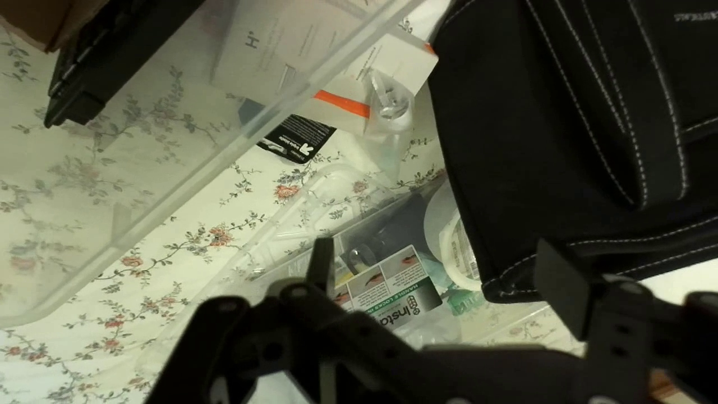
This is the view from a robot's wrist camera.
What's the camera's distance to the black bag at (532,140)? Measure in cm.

35cm

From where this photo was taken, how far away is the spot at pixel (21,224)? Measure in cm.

48cm

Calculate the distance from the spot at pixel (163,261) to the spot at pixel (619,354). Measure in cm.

60cm

